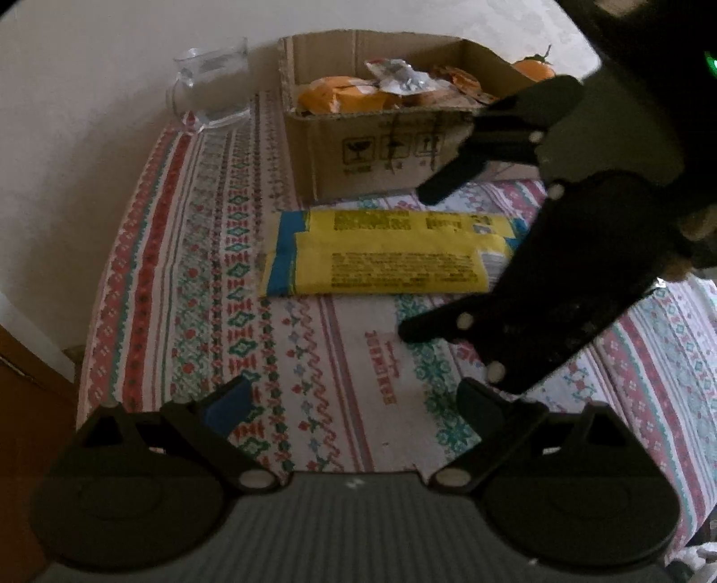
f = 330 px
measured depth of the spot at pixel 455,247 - 7.6in
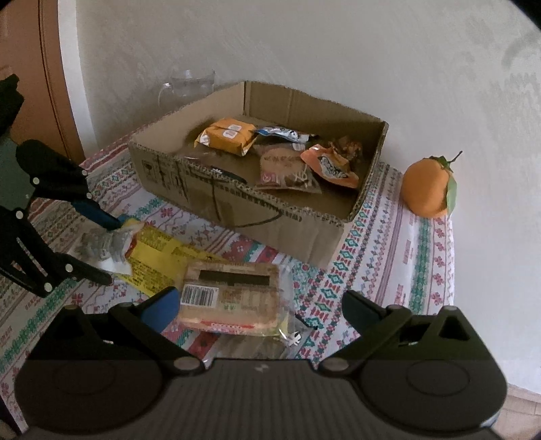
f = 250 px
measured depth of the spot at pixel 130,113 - 24.3in
